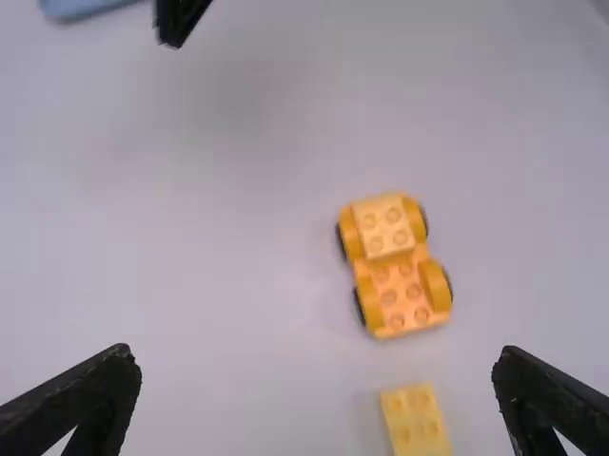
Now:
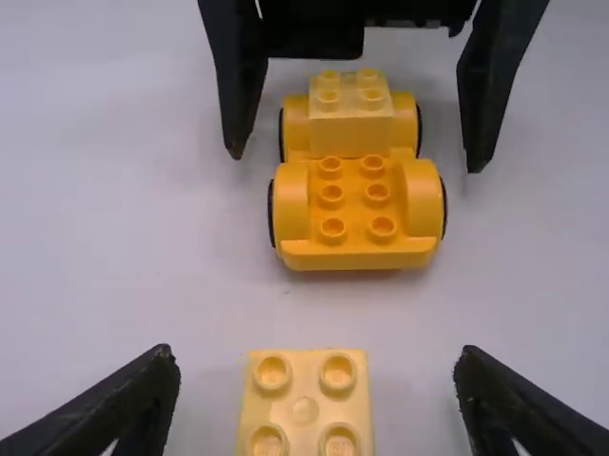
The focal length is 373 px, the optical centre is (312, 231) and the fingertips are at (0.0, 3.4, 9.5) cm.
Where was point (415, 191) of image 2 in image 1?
[434, 288]
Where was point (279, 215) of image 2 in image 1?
[368, 315]
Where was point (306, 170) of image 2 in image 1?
[371, 280]
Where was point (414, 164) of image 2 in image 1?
[430, 270]
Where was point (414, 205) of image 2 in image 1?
[435, 295]
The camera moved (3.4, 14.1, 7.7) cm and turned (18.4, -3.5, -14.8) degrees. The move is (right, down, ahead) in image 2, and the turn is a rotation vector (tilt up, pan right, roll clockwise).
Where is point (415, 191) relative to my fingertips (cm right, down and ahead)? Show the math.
Same point in image 1: (434, 288)
Lens distortion: small
With the camera's turn undone = (434, 288) rotated by (-18.4, 3.5, 14.8) degrees = (438, 462)
Shift in y = 462 - 191 = 271 px
Pixels from centre = 462 - 231 = 231 px
Depth = (focal length * move down - pixels from centre * move ahead) / shift = (373 * 14.1 - 231 * 7.7) / 271 = (5259.3 - 1778.7) / 271 = 3480.6 / 271 = 12.8 cm
Right of the camera = (x - centre x) * depth / focal length = (415 - 312) * 12.8 / 373 = 3.5 cm
Down from the camera = (y - centre y) * depth / focal length = (191 - 231) * 12.8 / 373 = -1.4 cm
Offset = (right, down, depth) - fingertips = (3.5, -1.4, 12.8) - (0.0, 3.4, 9.5) = (3.5, -4.8, 3.3) cm
Between the fingers? no
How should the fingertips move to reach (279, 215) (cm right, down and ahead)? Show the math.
Same point in image 1: (368, 315)
Lens distortion: small
With the camera's turn undone = (368, 315) rotated by (-18.4, 3.5, 14.8) degrees = (357, 474)
Shift in y = 474 - 215 = 259 px
Pixels from centre = 474 - 231 = 243 px
Depth = (focal length * move down - pixels from centre * move ahead) / shift = (373 * 14.1 - 243 * 7.7) / 259 = (5259.3 - 1871.1) / 259 = 3388.2 / 259 = 13.1 cm
Right of the camera = (x - centre x) * depth / focal length = (279 - 312) * 13.1 / 373 = -1.2 cm
Down from the camera = (y - centre y) * depth / focal length = (215 - 231) * 13.1 / 373 = -0.6 cm
Offset = (right, down, depth) - fingertips = (-1.2, -0.6, 13.1) - (0.0, 3.4, 9.5) = (-1.2, -4.0, 3.6) cm
Between the fingers? no
